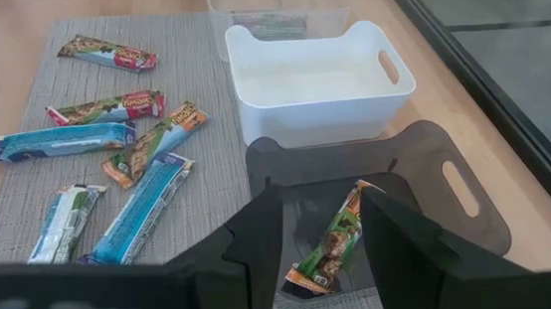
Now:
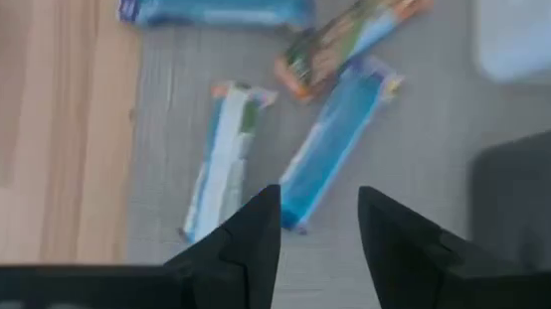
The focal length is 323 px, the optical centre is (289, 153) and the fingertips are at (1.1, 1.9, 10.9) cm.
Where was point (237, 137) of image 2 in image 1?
[70, 213]
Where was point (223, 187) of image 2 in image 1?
[54, 247]
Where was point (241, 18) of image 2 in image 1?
[78, 143]
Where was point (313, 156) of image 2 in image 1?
[128, 213]
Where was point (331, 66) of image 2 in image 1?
[144, 160]
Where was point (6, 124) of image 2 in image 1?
out of view
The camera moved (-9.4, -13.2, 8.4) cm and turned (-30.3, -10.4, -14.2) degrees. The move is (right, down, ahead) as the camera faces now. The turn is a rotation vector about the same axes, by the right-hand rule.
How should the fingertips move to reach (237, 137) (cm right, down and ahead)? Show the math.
In image 1: (70, 213)
Lens distortion: small
With the camera's turn undone = (70, 213) rotated by (30.3, 10.4, 14.2) degrees = (147, -9)
Shift in y = -9 − 137 = -146 px
Pixels from centre = -9 − 153 = -162 px
Depth = (focal length × move down − pixels from centre × move ahead) / shift = (323 × (-13.2) − (-162) × 8.4) / (-146) = (-4263.6 − (-1360.8)) / (-146) = -2902.8 / (-146) = 19.9 cm
Right of the camera = (x − centre x) × depth / focal length = (237 − 289) × 19.9 / 323 = -3.2 cm
Down from the camera = (y − centre y) × depth / focal length = (137 − 153) × 19.9 / 323 = -1.0 cm
Offset = (right, down, depth) − fingertips = (-3.2, -1.0, 19.9) − (1.1, 1.9, 10.9) = (-4.3, -2.9, 9.0) cm
Between the fingers? no
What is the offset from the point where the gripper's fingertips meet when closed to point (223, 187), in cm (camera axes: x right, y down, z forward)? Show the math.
In image 1: (54, 247)
Lens distortion: small
With the camera's turn undone = (54, 247) rotated by (30.3, 10.4, 14.2) degrees = (135, 23)
Shift in y = 23 − 187 = -164 px
Pixels from centre = 23 − 153 = -130 px
Depth = (focal length × move down − pixels from centre × move ahead) / shift = (323 × (-13.2) − (-130) × 8.4) / (-164) = (-4263.6 − (-1092)) / (-164) = -3171.6 / (-164) = 19.3 cm
Right of the camera = (x − centre x) × depth / focal length = (223 − 289) × 19.3 / 323 = -3.9 cm
Down from the camera = (y − centre y) × depth / focal length = (187 − 153) × 19.3 / 323 = 2.0 cm
Offset = (right, down, depth) − fingertips = (-3.9, 2.0, 19.3) − (1.1, 1.9, 10.9) = (-5.0, 0.1, 8.4) cm
Between the fingers? no
